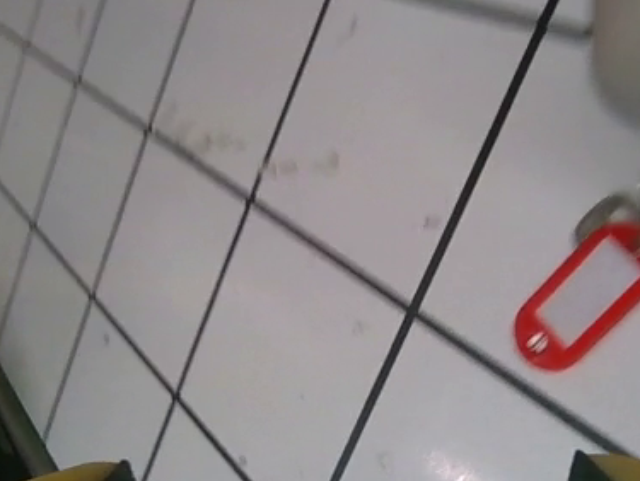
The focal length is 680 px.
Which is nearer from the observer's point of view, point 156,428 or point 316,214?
point 316,214

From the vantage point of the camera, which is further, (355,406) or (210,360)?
(210,360)

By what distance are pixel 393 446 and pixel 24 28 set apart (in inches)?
16.94

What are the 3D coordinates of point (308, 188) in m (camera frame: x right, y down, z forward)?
(-0.005, -0.021, 0.270)

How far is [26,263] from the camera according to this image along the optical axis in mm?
450

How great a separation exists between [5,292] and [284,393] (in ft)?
0.948

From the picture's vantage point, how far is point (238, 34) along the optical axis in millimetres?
316

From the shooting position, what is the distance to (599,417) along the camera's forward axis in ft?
0.591

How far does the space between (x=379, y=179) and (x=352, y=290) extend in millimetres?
42

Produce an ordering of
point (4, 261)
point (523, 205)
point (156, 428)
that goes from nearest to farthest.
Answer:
point (523, 205), point (156, 428), point (4, 261)

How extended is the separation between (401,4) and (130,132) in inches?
7.35

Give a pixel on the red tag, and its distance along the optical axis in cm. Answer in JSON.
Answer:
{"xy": [591, 295], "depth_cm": 18.5}

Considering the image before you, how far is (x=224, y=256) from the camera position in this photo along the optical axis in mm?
302

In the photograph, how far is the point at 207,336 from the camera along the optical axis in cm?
30.5

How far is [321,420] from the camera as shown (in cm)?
25.0

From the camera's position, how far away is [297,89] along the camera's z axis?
0.926 feet

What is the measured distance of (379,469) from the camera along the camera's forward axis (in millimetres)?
229

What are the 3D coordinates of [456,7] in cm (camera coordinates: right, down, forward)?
(4.7, -8.0, 23.0)
